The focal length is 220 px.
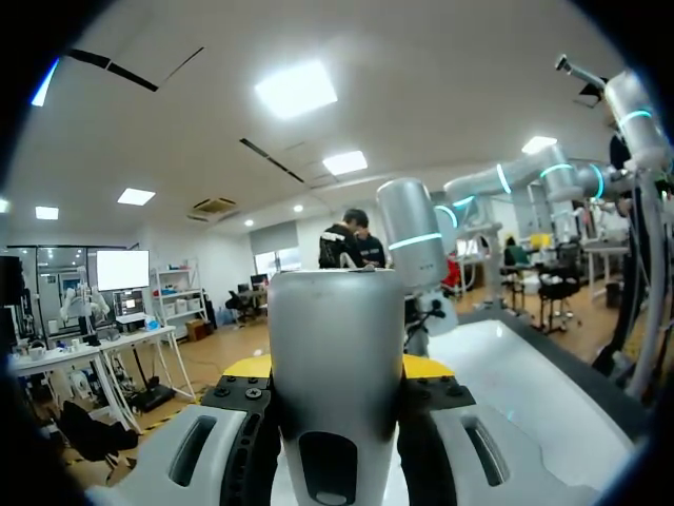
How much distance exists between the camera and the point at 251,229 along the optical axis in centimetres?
543.3

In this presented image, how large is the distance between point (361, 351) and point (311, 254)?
5249 mm

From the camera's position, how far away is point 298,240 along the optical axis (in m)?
5.329

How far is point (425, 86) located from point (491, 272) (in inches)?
80.51

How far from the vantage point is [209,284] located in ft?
14.938

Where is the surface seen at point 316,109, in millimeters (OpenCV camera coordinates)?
(-266, -1564, 1909)

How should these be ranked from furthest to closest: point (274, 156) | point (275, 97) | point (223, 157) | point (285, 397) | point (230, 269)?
point (230, 269) > point (274, 156) > point (223, 157) > point (275, 97) > point (285, 397)

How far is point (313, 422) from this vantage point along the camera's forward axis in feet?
0.215

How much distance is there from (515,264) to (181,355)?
480.6 cm

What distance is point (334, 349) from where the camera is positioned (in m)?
0.066

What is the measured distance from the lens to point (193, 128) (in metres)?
1.581

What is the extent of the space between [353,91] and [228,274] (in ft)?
16.106

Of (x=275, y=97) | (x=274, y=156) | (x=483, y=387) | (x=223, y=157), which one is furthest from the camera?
(x=274, y=156)

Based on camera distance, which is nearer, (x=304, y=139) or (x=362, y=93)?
(x=362, y=93)

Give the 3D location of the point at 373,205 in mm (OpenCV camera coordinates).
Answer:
(701, -1258, 4906)

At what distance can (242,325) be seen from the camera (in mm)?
4666

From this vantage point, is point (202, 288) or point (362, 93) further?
point (202, 288)

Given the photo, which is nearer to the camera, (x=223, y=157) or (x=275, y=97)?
(x=275, y=97)

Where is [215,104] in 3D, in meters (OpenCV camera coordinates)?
(-1.153, -1.416, 1.411)

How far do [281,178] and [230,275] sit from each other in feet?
9.978

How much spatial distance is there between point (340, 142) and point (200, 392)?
3.389m

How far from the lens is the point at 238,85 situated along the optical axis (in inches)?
50.90

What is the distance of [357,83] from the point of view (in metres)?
1.604
